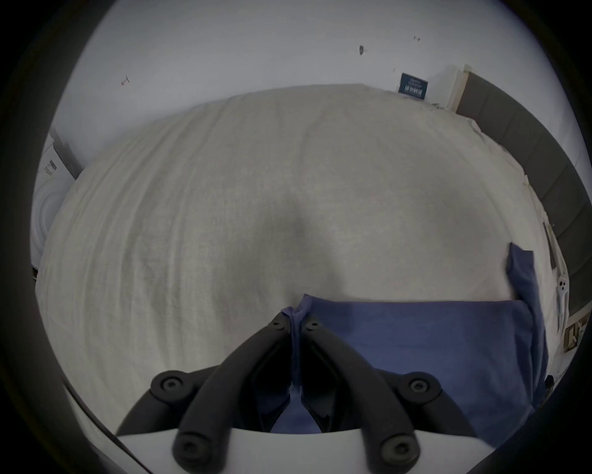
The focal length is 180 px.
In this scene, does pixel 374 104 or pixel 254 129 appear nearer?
pixel 254 129

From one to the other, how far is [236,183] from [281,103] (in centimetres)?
31.4

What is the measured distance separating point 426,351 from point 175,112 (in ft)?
3.197

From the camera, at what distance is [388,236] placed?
15.4 cm

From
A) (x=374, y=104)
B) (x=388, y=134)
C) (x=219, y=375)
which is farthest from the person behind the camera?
(x=374, y=104)

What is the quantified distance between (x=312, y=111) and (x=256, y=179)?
241mm

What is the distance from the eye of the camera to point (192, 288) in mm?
132

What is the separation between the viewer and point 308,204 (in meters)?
0.173

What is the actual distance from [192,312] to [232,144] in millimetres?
241

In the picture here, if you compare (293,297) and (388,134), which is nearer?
(293,297)

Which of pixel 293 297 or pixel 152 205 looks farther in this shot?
pixel 152 205

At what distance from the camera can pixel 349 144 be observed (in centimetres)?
23.0

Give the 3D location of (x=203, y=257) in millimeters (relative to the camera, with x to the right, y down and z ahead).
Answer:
(-86, 18, 146)

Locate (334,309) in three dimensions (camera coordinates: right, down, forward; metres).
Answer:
(0.029, 0.055, 0.124)

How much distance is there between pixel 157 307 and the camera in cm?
12.1

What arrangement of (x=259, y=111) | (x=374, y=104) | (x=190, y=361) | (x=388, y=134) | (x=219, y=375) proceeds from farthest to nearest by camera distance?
(x=374, y=104)
(x=259, y=111)
(x=388, y=134)
(x=190, y=361)
(x=219, y=375)

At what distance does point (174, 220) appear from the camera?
6.57 inches

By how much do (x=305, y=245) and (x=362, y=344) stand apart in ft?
0.313

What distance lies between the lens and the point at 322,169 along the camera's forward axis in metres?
0.199

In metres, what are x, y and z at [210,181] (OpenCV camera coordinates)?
(-0.109, -0.071, 0.196)

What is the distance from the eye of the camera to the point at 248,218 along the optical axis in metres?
0.165

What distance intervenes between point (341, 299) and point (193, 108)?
2.382 ft

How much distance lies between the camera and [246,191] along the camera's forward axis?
183 millimetres
